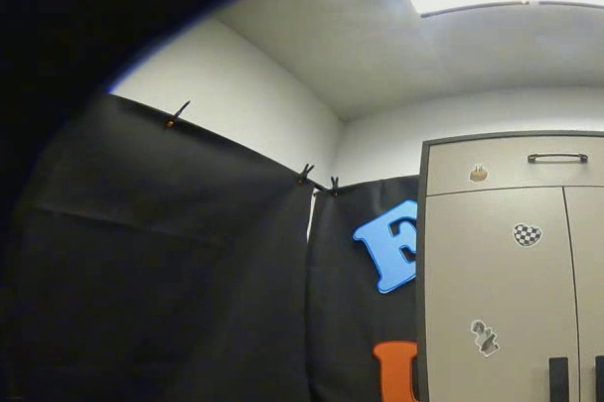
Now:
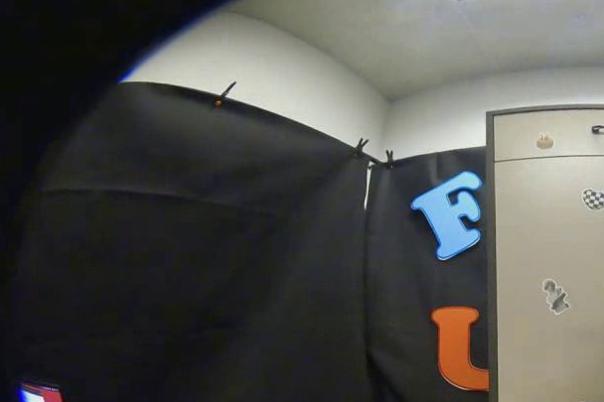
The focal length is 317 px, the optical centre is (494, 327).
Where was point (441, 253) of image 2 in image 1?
[382, 286]
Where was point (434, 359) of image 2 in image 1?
[377, 394]
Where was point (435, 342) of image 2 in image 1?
[378, 377]
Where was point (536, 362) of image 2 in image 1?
out of view
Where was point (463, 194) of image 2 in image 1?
[405, 224]
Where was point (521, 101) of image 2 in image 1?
[463, 128]
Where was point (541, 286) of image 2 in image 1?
[470, 327]
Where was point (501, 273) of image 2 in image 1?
[429, 313]
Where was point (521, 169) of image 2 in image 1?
[452, 203]
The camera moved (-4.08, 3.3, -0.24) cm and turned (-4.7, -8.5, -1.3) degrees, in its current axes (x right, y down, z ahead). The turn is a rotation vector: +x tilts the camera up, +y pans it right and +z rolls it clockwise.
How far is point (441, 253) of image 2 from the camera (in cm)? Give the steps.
Match in image 1: (382, 286)
Lens distortion: too large to triangulate
Depth by eye ≈ 106.3 cm
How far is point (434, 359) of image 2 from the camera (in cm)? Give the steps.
Match in image 1: (377, 394)
Lens distortion: too large to triangulate
Depth by eye ≈ 108.9 cm
